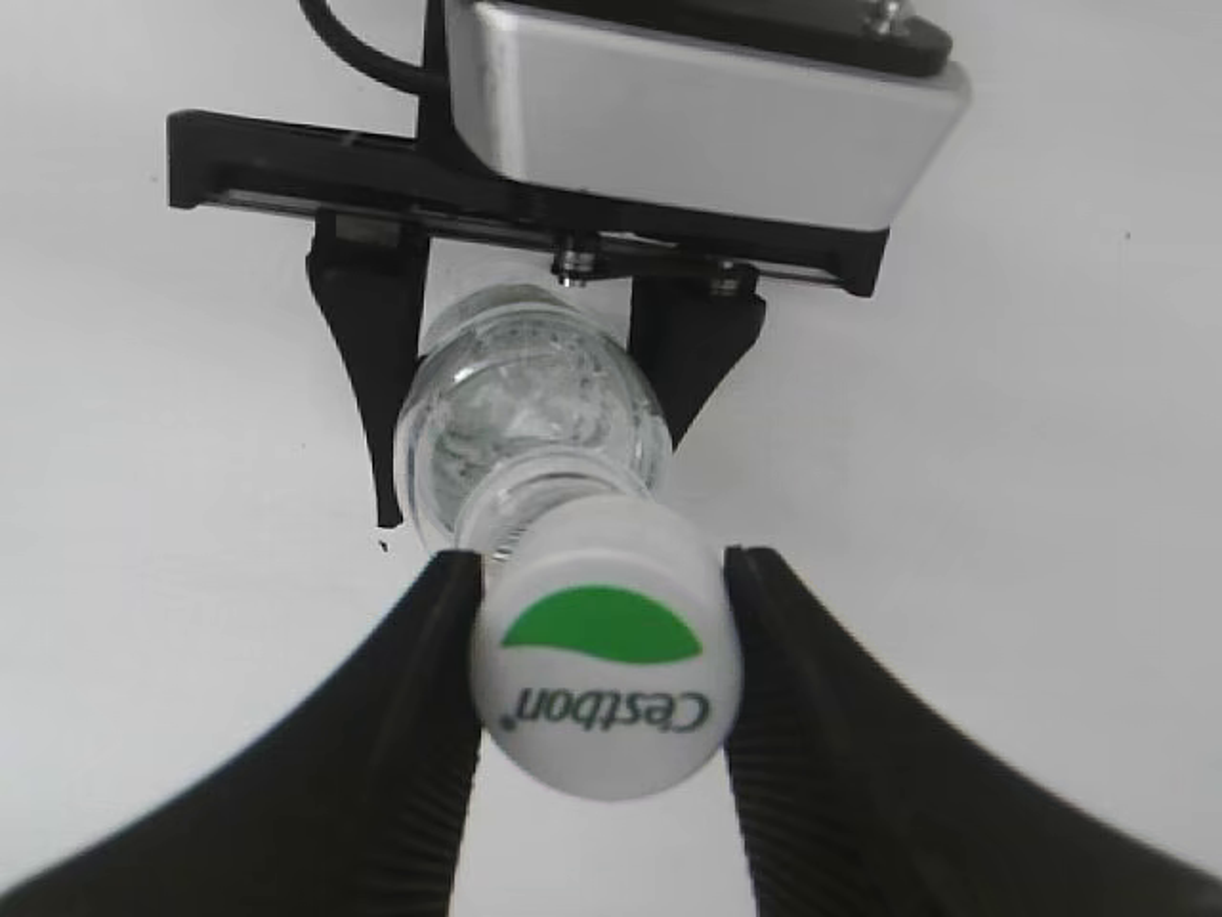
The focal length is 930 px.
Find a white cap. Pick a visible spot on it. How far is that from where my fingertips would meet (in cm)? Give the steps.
Where the fingertips would meet: pixel (606, 619), depth ≈ 12.1 cm
White cap: pixel (604, 644), depth ≈ 10.1 cm
Forward = object depth - fingertip depth = 10.1 - 12.1 = -2.0 cm
Right of the fingertips ≈ 0.0 cm
Down from the fingertips ≈ -0.2 cm
Distance = √(forward² + right² + down²) = √((-2.0)² + 0.0² + (-0.2)²) = 2.0 cm
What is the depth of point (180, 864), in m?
0.060
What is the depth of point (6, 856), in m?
0.291
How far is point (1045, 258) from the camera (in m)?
0.328
